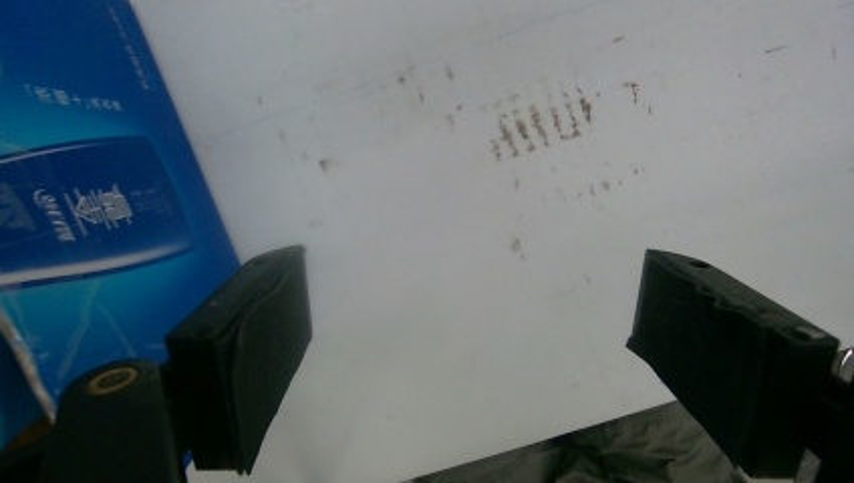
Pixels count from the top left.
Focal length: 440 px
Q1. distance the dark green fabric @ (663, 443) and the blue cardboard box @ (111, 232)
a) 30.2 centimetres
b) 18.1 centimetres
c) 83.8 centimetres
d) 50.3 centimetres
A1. d

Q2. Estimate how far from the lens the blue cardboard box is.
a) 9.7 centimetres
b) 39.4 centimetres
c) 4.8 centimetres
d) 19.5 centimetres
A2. d

